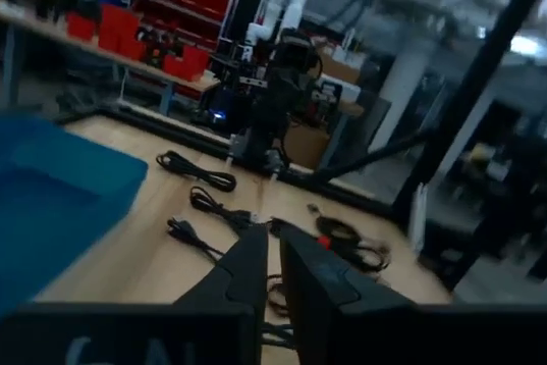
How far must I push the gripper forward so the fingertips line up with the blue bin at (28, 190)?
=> 0.281 m
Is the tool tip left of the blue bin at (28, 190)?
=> no
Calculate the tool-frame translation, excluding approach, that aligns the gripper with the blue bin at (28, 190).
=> 0.282 m left, then 0.089 m down
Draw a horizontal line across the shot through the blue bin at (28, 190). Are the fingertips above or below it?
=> below
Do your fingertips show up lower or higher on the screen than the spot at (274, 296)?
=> higher
